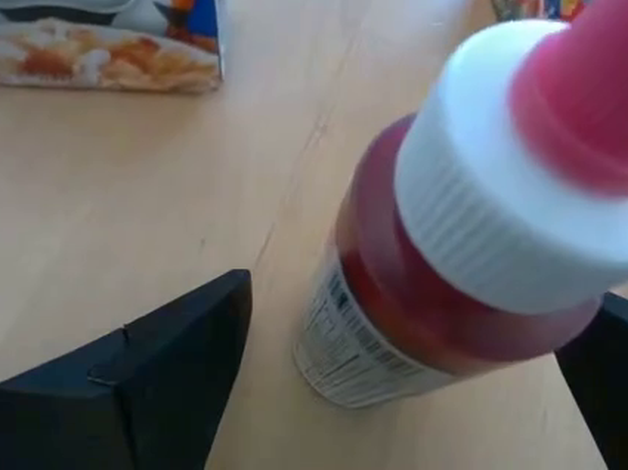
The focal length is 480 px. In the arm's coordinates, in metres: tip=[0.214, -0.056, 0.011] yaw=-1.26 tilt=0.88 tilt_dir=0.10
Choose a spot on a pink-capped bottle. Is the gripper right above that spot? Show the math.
Pink-capped bottle: pixel (532, 191)
Where the gripper would land: (369, 319)
Error right in the picture ≈ -0.012 m, ignoring height (the point only appears right of the landing spot because of the viewpoint)
Error up in the picture ≈ -0.016 m, ignoring height (the point only appears above the landing spot because of the viewpoint)
Picture right, in the arm's axes = (cos(yaw), sin(yaw)) = (cos(-1.26), sin(-1.26)) = (0.306, -0.952)
Picture up, in the arm's axes = (-sin(yaw), cos(yaw)) = (0.952, 0.306)
Move = error right * picture right + error up * picture up = -0.012 * (0.306, -0.952) + (-0.016) * (0.952, 0.306) = (-0.019, 0.007) m
Target = tip + move = (0.214, -0.056) + (-0.019, 0.007) = (0.195, -0.049) m
Distance to move = sqrt((-0.019)^2 + 0.007^2) = 0.02025 m
Lined up (within 0.02 m)? 0.02025 >= 0.02, so no
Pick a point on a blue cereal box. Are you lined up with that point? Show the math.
Blue cereal box: pixel (62, 12)
Where the gripper would land: (369, 319)
Error right in the picture ≈ -0.085 m
Error up in the picture ≈ 0.062 m
Picture right, in the arm's axes = (cos(yaw), sin(yaw)) = (cos(-1.26), sin(-1.26)) = (0.306, -0.952)
Picture up, in the arm's axes = (-sin(yaw), cos(yaw)) = (0.952, 0.306)
Move = error right * picture right + error up * picture up = -0.085 * (0.306, -0.952) + 0.062 * (0.952, 0.306) = (0.033, 0.100) m
Target = tip + move = (0.214, -0.056) + (0.033, 0.100) = (0.247, 0.044) m
Distance to move = sqrt(0.033^2 + 0.100^2) = 0.105 m
Lined up (within 0.02 m)? 0.105 >= 0.02, so no
